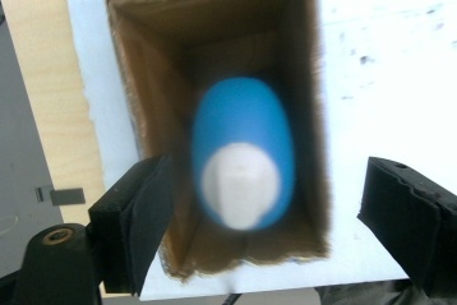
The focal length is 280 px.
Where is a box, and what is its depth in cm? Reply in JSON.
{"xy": [166, 54], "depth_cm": 20.7}
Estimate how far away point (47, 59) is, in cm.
32.1
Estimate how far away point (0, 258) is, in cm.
113.9
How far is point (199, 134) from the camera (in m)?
0.14
